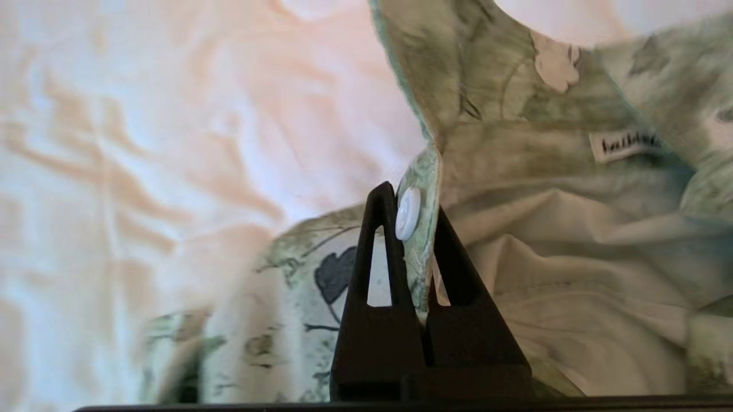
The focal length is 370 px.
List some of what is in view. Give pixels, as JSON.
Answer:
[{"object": "white button", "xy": [408, 213]}]

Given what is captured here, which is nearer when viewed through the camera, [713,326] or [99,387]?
[713,326]

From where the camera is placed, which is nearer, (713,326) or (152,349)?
(713,326)

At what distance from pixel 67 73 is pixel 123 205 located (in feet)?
0.373

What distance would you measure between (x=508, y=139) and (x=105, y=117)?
236mm

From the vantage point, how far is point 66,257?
193 millimetres

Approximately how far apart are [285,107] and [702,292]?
0.219m

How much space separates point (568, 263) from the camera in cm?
15.3

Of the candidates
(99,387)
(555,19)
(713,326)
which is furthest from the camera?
(555,19)

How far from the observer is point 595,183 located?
163 mm

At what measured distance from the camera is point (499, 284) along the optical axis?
0.505ft

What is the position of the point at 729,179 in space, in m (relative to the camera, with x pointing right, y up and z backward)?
(0.138, 0.012, -0.139)

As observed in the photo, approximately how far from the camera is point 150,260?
0.192 meters

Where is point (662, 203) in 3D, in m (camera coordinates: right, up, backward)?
(0.127, 0.003, -0.157)

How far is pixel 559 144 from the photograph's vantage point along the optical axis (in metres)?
0.168

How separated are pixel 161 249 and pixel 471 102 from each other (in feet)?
0.566

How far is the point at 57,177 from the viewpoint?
211 mm

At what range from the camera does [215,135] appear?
0.219 metres
